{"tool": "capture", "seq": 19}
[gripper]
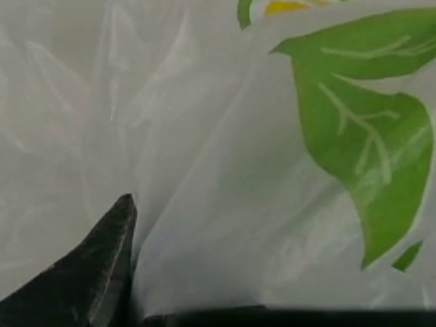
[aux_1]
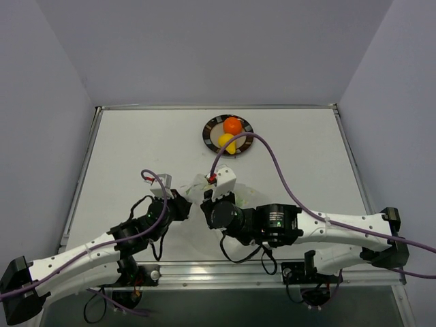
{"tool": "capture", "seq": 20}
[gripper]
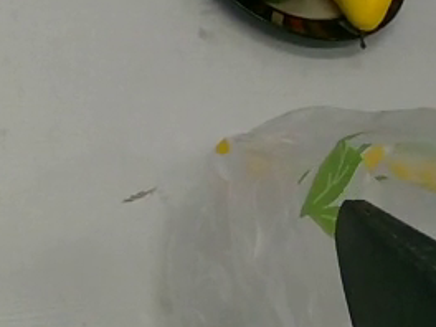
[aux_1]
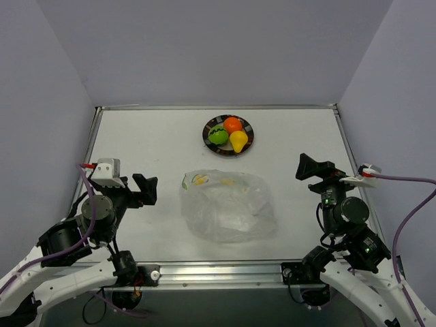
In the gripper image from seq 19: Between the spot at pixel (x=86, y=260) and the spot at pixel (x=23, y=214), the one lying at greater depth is the spot at pixel (x=23, y=214).
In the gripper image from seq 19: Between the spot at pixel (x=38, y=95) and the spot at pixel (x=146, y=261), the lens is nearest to the spot at pixel (x=146, y=261).
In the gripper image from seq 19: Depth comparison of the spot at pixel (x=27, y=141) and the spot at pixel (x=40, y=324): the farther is the spot at pixel (x=27, y=141).
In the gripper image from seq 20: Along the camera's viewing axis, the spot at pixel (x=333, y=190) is 50.4 centimetres out.
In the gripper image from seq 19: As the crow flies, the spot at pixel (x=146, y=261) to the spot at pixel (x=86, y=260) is 1.0 centimetres.
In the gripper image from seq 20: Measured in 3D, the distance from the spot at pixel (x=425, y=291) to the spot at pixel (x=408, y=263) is 0.7 centimetres.
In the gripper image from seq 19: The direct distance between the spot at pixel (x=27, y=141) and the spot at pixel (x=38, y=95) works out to 2.0 centimetres.
